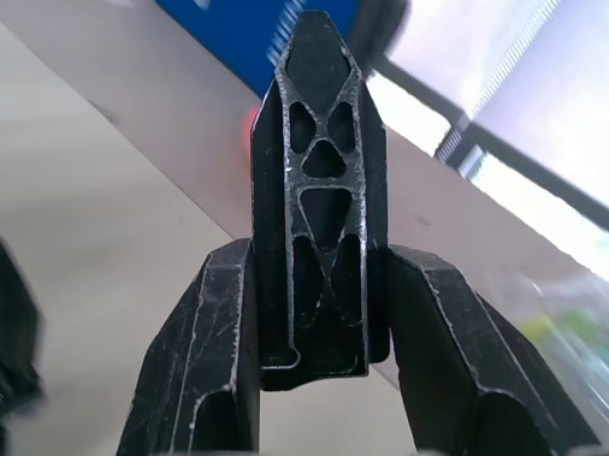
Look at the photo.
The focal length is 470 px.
the spot at [451, 100] camera range: 83 cm
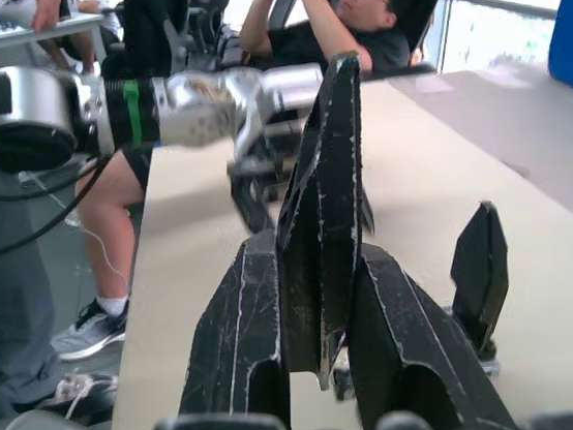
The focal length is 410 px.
the spot at [0, 342] camera range: 83 cm
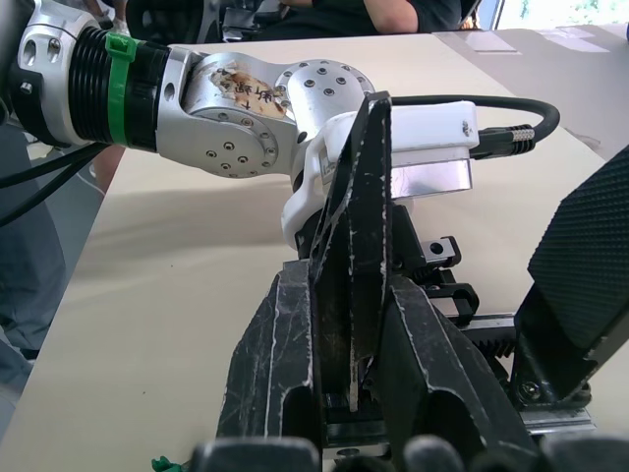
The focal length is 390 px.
the spot at [118, 136] camera range: 20 cm
